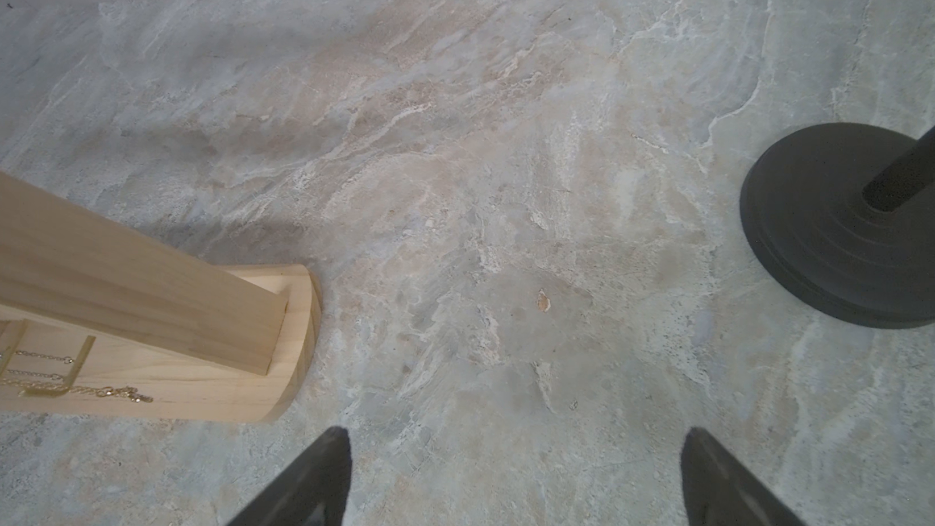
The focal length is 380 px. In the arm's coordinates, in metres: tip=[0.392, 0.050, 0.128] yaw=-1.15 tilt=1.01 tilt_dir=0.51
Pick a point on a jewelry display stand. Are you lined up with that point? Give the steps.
Jewelry display stand: at (125, 329)
Where the gripper would land if lowered straight down: (548, 459)
Gap right in the picture ~ -0.158 m
Gap up in the picture ~ 0.039 m
Picture right, in the arm's axes = (cos(yaw), sin(yaw)) = (cos(-1.15), sin(-1.15)) = (0.408, -0.913)
Picture up, in the arm's axes = (-sin(yaw), cos(yaw)) = (0.913, 0.408)
Move = gap right * picture right + gap up * picture up = -0.158 * (0.408, -0.913) + 0.039 * (0.913, 0.408) = (-0.029, 0.160) m
Target = tip + move = (0.392, 0.050) + (-0.029, 0.160) = (0.363, 0.210) m
Length of the move = sqrt((-0.029)**2 + 0.160**2) = 0.163 m
Lined up (within 0.02 m)? 0.163 >= 0.02, so no
